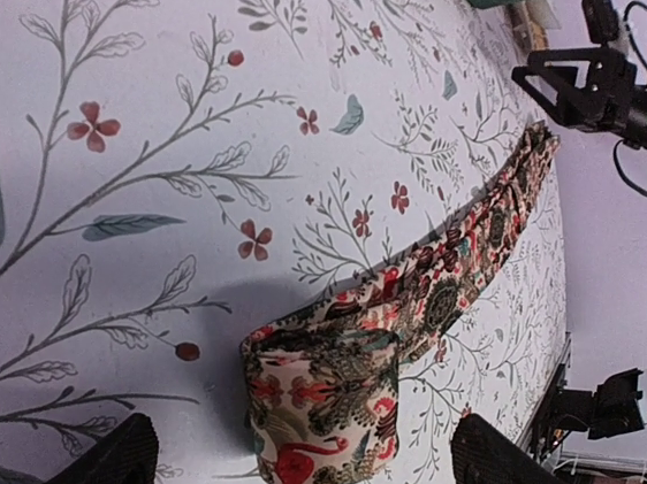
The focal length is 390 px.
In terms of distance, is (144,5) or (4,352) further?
(144,5)

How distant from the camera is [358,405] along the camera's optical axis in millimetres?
105

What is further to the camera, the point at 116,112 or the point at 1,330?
the point at 116,112

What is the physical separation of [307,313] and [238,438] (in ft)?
0.166

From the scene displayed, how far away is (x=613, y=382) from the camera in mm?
429

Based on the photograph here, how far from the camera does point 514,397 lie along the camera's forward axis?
1.131 feet

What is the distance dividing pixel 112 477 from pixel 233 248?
7.6cm

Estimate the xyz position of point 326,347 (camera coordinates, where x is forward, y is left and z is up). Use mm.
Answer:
(106, -1, -29)

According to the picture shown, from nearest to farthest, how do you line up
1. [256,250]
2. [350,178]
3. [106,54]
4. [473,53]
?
[106,54] < [256,250] < [350,178] < [473,53]

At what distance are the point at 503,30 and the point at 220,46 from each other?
0.464 metres

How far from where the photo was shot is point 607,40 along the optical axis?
287mm

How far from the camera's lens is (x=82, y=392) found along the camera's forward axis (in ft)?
0.272

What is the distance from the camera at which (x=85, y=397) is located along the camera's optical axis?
0.083m

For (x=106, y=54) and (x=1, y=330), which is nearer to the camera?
(x=1, y=330)

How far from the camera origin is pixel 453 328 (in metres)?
0.235

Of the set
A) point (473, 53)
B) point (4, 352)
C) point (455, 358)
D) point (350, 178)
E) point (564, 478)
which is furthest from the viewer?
point (564, 478)

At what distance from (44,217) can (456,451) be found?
0.123 meters

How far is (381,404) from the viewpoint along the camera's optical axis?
0.112 metres

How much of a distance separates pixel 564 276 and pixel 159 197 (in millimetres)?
673

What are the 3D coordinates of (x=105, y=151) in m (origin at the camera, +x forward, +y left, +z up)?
(0.092, 0.058, 0.024)

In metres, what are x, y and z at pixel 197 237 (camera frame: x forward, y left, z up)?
(0.112, 0.037, 0.001)

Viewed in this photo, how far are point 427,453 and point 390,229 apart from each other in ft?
0.460

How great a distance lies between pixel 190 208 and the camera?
0.364 ft
